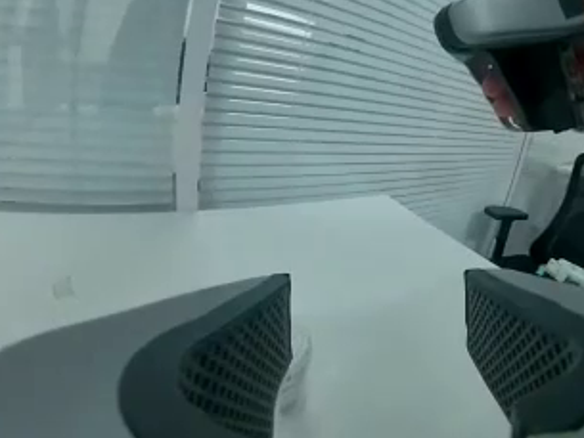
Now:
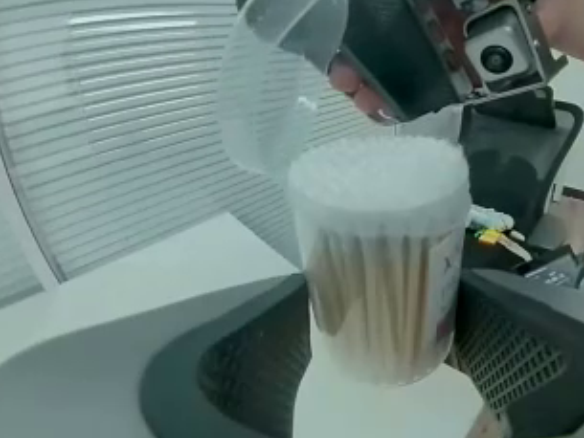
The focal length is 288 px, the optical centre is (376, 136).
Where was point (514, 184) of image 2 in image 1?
out of view
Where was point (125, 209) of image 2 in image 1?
[298, 157]
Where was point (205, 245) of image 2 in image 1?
[373, 218]
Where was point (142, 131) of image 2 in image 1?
[346, 87]
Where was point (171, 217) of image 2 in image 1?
[333, 182]
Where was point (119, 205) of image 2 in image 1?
[295, 151]
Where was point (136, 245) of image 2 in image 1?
[292, 199]
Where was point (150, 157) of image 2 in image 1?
[341, 115]
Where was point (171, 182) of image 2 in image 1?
[347, 147]
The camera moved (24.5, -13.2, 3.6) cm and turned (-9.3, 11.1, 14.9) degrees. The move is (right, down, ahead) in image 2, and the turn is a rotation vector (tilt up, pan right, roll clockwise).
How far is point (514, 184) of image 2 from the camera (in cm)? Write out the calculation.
In image 1: out of view, so can't triangulate
Depth by eye ~ 103.3 cm
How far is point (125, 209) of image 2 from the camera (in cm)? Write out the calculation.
In image 1: (298, 157)
Lens distortion: too large to triangulate
Depth by eye ~ 43.6 cm
